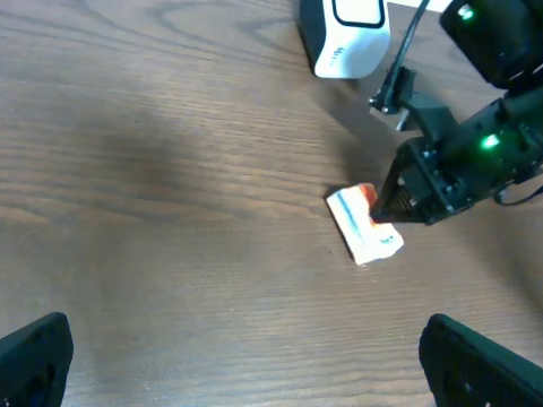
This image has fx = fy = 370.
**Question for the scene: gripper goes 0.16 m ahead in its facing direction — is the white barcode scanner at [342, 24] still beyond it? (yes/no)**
Yes

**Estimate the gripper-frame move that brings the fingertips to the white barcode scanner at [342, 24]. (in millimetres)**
Right by 106 mm, up by 73 mm, forward by 379 mm

